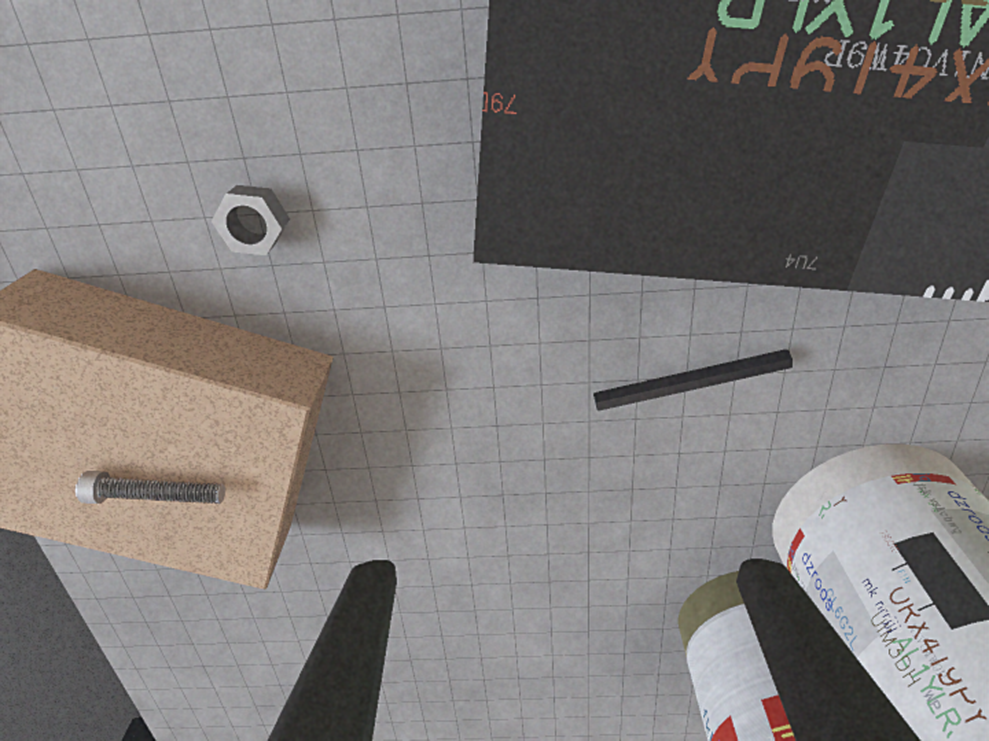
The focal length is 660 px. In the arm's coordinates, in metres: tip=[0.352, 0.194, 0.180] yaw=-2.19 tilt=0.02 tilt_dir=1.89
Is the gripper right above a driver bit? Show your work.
Driver bit: pixel (694, 379)
Going straight down, the gripper lands at: (536, 273)
Offset right in the image ≈ 0.048 m
Offset up in the image ≈ -0.032 m
Image right, in the arm's axes = (cos(yaw), sin(yaw)) = (cos(-2.19), sin(-2.19)) = (-0.580, -0.814)
Image up, in the arm's axes = (-sin(yaw), cos(yaw)) = (0.814, -0.580)
Move = offset right × image right + offset up × image up = 0.048 × (-0.580, -0.814) + (-0.032) × (0.814, -0.580) = (-0.054, -0.021) m
New position = tip + move = (0.352, 0.194) + (-0.054, -0.021) = (0.298, 0.173) m
Distance to move = √((-0.054)² + (-0.021)²) = 0.058 m
Lined up (within 0.02 m)? 0.058 ≥ 0.02, so no
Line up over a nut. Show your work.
Nut: pixel (238, 231)
Going straight down, the gripper lands at: (536, 273)
Offset right in the image ≈ -0.082 m
Offset up in the image ≈ 0.014 m
Image right, in the arm's axes = (cos(yaw), sin(yaw)) = (cos(-2.19), sin(-2.19)) = (-0.580, -0.814)
Image up, in the arm's axes = (-sin(yaw), cos(yaw)) = (0.814, -0.580)
Move = offset right × image right + offset up × image up = -0.082 × (-0.580, -0.814) + 0.014 × (0.814, -0.580) = (0.059, 0.059) m
New position = tip + move = (0.352, 0.194) + (0.059, 0.059) = (0.411, 0.253) m
Distance to move = √(0.059² + 0.059²) = 0.083 m
Lined up already (within 0.02 m)? 0.083 ≥ 0.02, so no
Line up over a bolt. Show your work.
Bolt: pixel (109, 486)
Going straight down, the gripper lands at: (536, 273)
Offset right in the image ≈ -0.122 m
Offset up in the image ≈ -0.050 m
Image right, in the arm's axes = (cos(yaw), sin(yaw)) = (cos(-2.19), sin(-2.19)) = (-0.580, -0.814)
Image up, in the arm's axes = (-sin(yaw), cos(yaw)) = (0.814, -0.580)
Move = offset right × image right + offset up × image up = -0.122 × (-0.580, -0.814) + (-0.050) × (0.814, -0.580) = (0.030, 0.128) m
New position = tip + move = (0.352, 0.194) + (0.030, 0.128) = (0.382, 0.322) m
Distance to move = √(0.030² + 0.128²) = 0.131 m
Lined up already (within 0.02 m)? 0.131 ≥ 0.02, so no
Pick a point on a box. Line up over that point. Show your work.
Box: pixel (151, 424)
Going straight down, the gripper lands at: (536, 273)
Offset right in the image ≈ -0.107 m
Offset up in the image ≈ -0.032 m
Image right, in the arm's axes = (cos(yaw), sin(yaw)) = (cos(-2.19), sin(-2.19)) = (-0.580, -0.814)
Image up, in the arm's axes = (-sin(yaw), cos(yaw)) = (0.814, -0.580)
Move = offset right × image right + offset up × image up = -0.107 × (-0.580, -0.814) + (-0.032) × (0.814, -0.580) = (0.036, 0.106) m
New position = tip + move = (0.352, 0.194) + (0.036, 0.106) = (0.388, 0.300) m
Distance to move = √(0.036² + 0.106²) = 0.112 m
Lined up already (within 0.02 m)? 0.112 ≥ 0.02, so no
